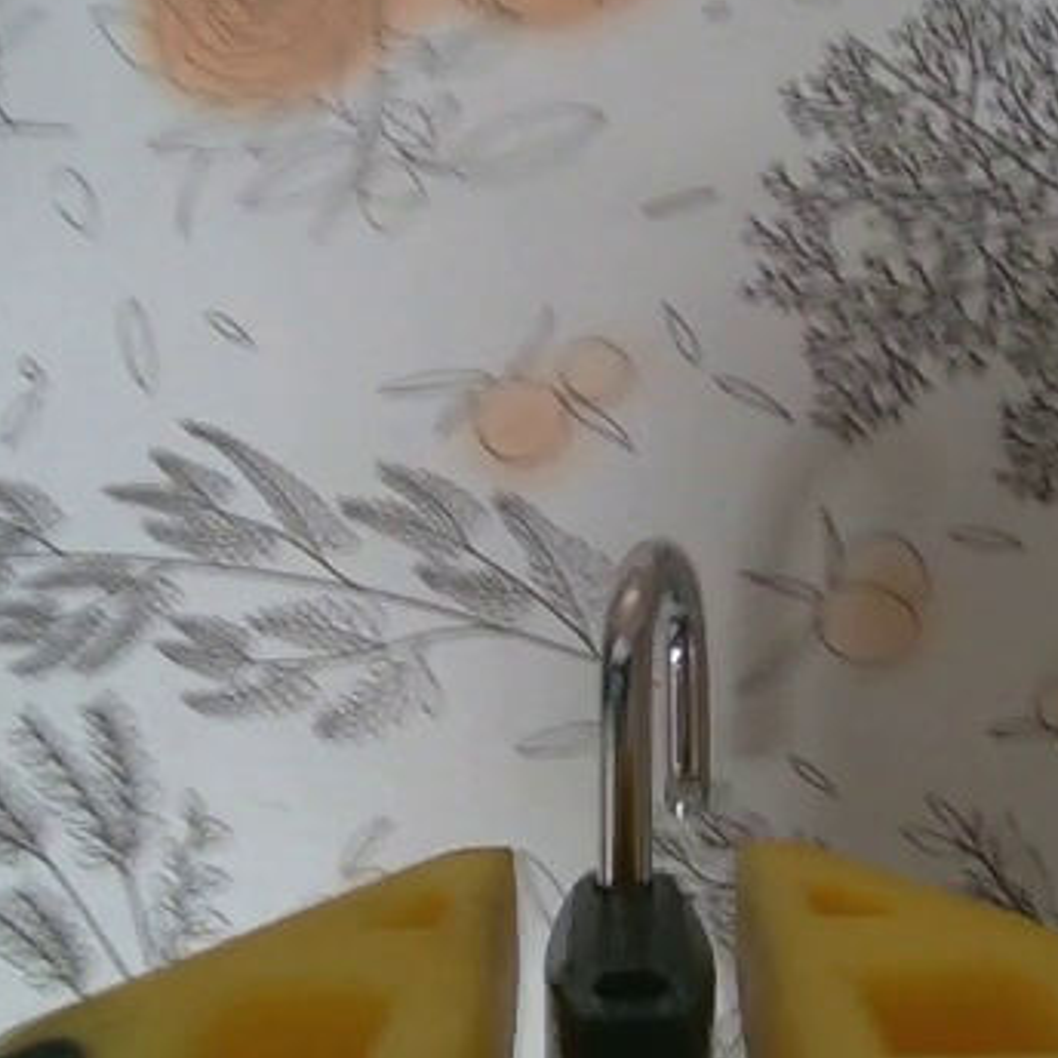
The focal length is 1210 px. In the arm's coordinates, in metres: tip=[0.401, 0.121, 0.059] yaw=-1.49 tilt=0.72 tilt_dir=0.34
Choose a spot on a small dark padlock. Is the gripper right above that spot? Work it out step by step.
Small dark padlock: at (635, 979)
Where the gripper would land: (627, 899)
Gap right in the picture: about 0.001 m
Gap up in the picture: about -0.005 m
Picture right, in the arm's axes = (cos(yaw), sin(yaw)) = (cos(-1.49), sin(-1.49)) = (0.081, -0.997)
Picture up, in the arm's axes = (-sin(yaw), cos(yaw)) = (0.997, 0.081)
Move = gap right * picture right + gap up * picture up = 0.001 * (0.081, -0.997) + (-0.005) * (0.997, 0.081) = (-0.005, -0.001) m
Target = tip + move = (0.401, 0.121) + (-0.005, -0.001) = (0.396, 0.120) m
Distance to move = sqrt((-0.005)^2 + (-0.001)^2) = 0.005 m
Lined up (within 0.02 m)? 0.005 < 0.02, so yes
